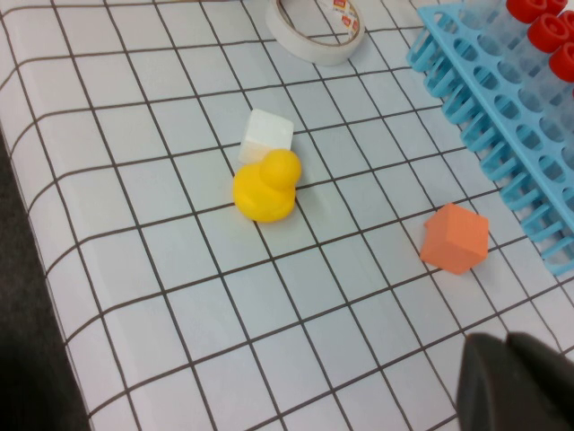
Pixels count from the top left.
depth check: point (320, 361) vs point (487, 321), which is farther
Point (487, 321)
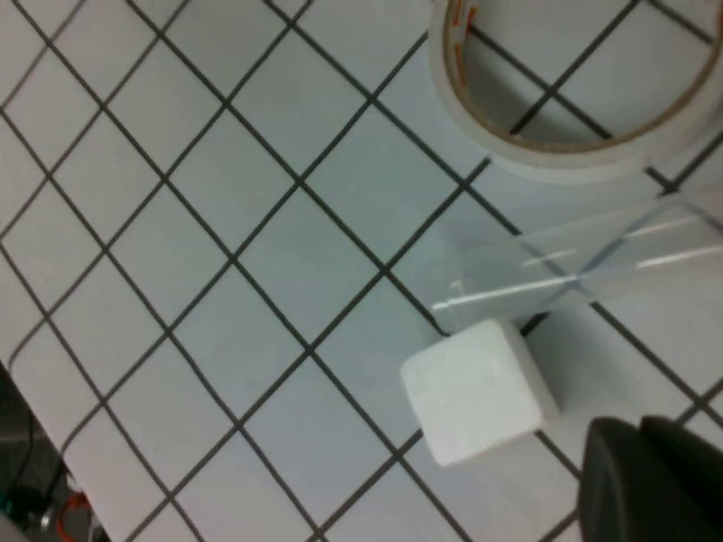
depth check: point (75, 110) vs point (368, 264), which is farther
Point (75, 110)
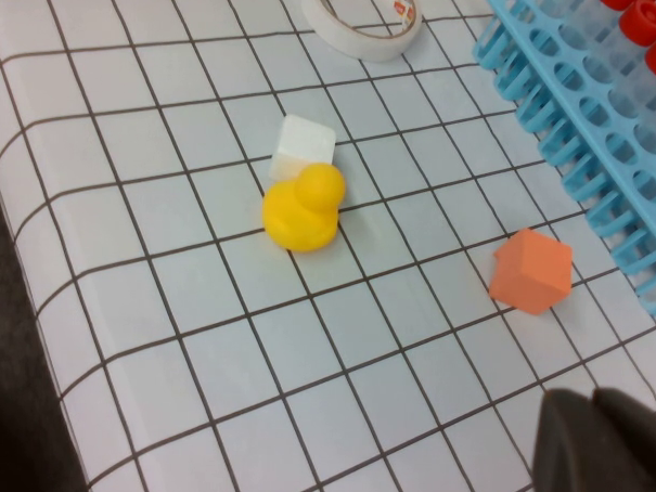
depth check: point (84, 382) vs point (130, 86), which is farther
Point (130, 86)
